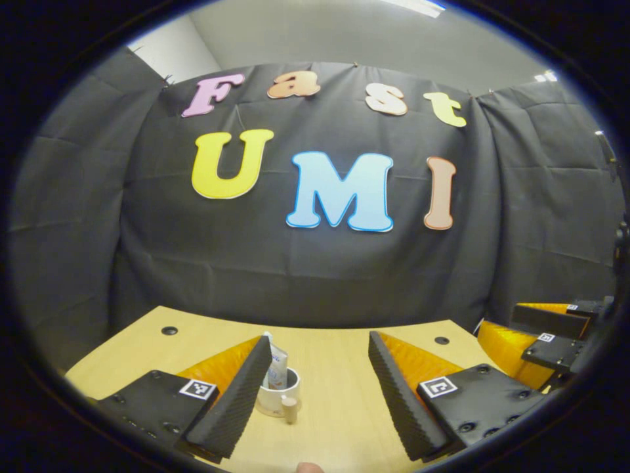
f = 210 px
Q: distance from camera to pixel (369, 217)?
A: approx. 77.7 cm
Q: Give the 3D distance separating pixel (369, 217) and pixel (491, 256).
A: approx. 66.9 cm
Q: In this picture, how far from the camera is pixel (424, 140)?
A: approx. 75.2 cm
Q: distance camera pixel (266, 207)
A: approx. 77.9 cm
